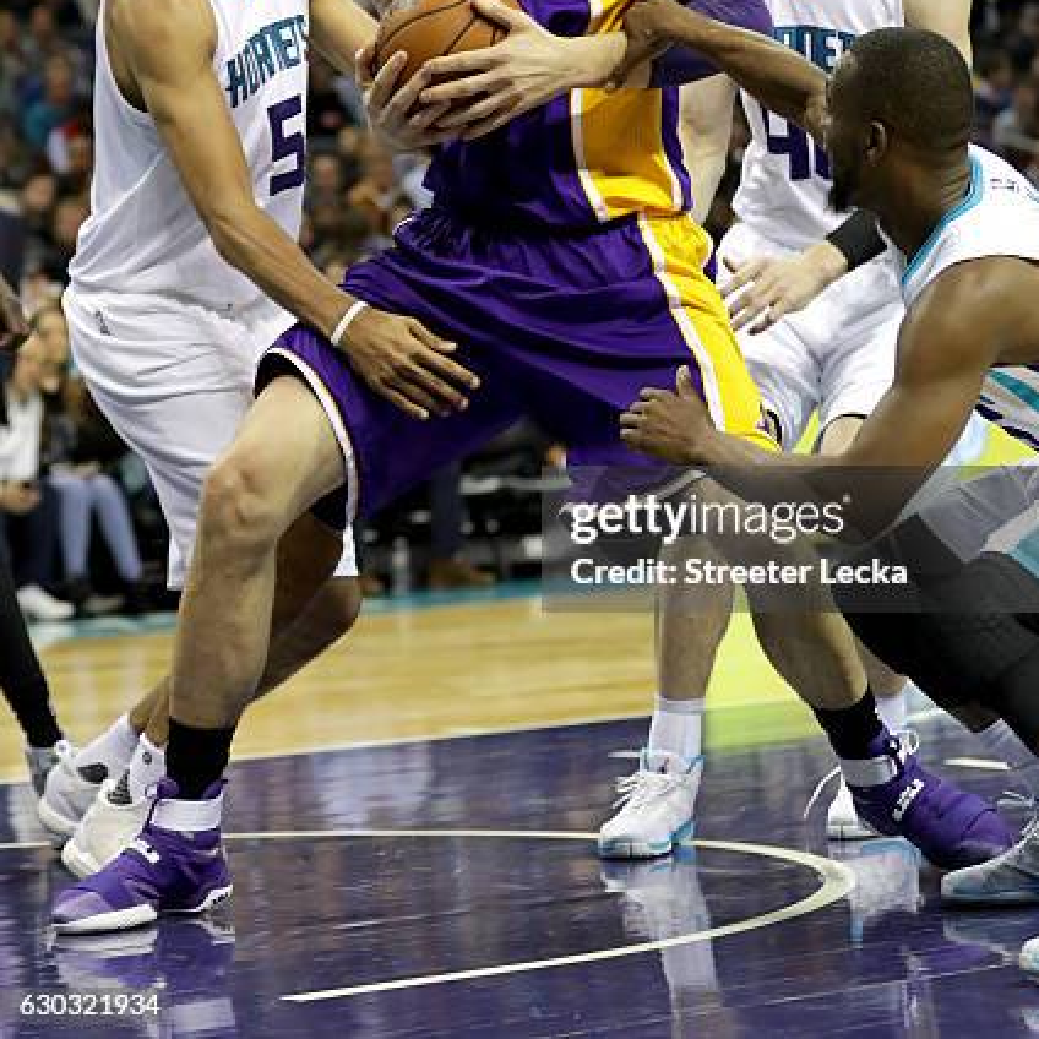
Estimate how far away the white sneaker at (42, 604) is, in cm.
1114.1
